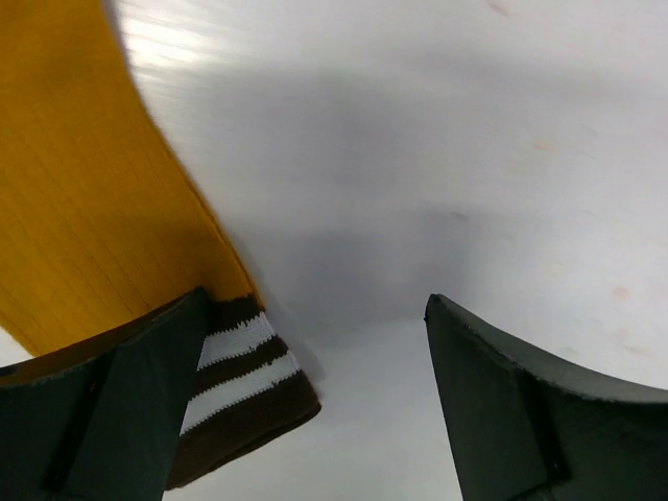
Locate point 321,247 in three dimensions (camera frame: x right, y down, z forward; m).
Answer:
(-0.004, -0.002, 0.158)

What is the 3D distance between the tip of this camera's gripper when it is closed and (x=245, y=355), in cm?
4.0

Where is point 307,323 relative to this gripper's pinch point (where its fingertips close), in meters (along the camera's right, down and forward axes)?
(-0.004, 0.011, 0.019)

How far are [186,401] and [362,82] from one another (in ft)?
0.395

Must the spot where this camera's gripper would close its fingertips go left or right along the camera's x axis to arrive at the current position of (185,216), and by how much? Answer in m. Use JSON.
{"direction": "left", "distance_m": 0.045}

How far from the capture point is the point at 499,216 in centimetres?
17.1

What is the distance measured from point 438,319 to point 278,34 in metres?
0.105

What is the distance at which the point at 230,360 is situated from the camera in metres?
0.162

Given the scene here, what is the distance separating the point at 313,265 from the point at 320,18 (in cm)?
8.6

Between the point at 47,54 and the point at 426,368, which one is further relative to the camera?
the point at 426,368

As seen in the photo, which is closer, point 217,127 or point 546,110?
point 217,127

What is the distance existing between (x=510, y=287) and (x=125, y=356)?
6.25 inches

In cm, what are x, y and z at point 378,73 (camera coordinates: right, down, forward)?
(1.6, -6.2, 14.0)

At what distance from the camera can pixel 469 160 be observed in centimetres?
15.9

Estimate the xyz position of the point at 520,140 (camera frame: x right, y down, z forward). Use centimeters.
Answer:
(7.5, -4.5, 16.1)

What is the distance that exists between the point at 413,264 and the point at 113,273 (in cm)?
11.4

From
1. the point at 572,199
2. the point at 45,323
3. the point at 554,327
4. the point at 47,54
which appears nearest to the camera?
the point at 47,54

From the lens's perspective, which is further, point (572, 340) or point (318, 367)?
point (572, 340)

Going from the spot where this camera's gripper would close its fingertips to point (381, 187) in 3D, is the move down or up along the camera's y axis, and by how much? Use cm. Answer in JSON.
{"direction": "up", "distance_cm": 4.3}

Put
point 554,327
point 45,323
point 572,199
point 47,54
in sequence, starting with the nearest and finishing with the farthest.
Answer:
1. point 47,54
2. point 45,323
3. point 572,199
4. point 554,327

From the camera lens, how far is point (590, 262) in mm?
191

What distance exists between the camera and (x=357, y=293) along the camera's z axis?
6.63 inches

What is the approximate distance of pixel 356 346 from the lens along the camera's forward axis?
0.177 metres

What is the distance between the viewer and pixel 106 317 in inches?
5.80

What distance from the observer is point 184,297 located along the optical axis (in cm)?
13.3

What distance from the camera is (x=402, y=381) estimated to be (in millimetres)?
190

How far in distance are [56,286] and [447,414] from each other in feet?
0.446
